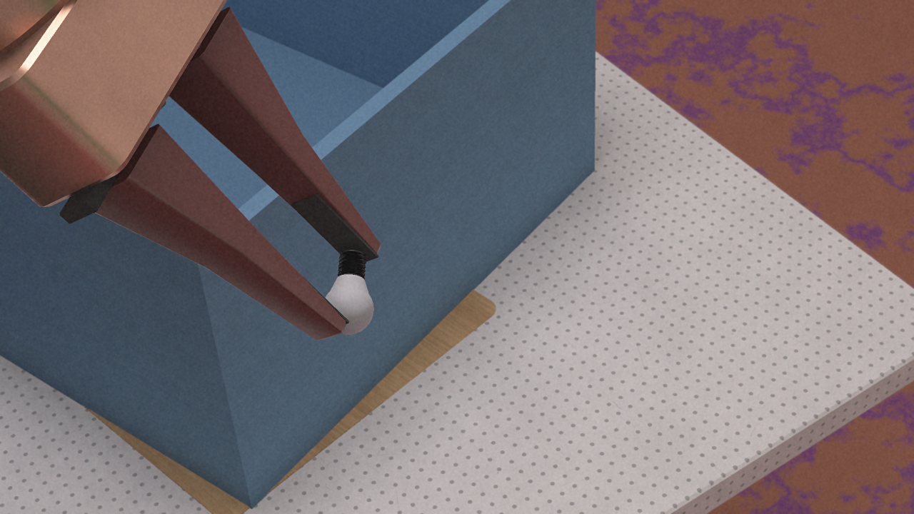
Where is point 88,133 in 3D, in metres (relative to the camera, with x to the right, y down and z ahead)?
(-0.131, -0.044, 0.589)

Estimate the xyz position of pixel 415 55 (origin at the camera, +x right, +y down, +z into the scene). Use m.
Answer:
(-0.033, -0.161, 1.323)

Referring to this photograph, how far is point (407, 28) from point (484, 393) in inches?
13.12

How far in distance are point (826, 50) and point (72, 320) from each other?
197.3 centimetres

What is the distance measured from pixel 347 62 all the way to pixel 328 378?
0.388m

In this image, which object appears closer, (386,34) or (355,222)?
(355,222)

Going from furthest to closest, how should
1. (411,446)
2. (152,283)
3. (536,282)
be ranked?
(536,282)
(411,446)
(152,283)

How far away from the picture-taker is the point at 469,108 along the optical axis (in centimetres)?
109.3

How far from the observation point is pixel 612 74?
1.376 meters

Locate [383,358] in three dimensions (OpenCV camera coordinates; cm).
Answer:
(-5.0, 6.9, 113.0)

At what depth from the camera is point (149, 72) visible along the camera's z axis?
2.023 feet

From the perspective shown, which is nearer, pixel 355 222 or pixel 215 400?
pixel 355 222

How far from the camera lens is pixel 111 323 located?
3.382 ft

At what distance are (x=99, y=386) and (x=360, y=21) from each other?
39.9 centimetres

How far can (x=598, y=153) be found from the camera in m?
1.304

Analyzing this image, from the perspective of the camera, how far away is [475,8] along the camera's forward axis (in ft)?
4.084

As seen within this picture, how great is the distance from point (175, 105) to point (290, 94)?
95mm

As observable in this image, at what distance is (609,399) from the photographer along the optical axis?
1.118 meters

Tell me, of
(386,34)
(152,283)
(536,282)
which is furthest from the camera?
(386,34)

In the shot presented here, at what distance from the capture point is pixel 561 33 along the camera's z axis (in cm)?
115.6

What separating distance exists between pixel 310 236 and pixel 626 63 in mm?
1862

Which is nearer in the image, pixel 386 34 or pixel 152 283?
pixel 152 283

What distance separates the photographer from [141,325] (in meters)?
1.006
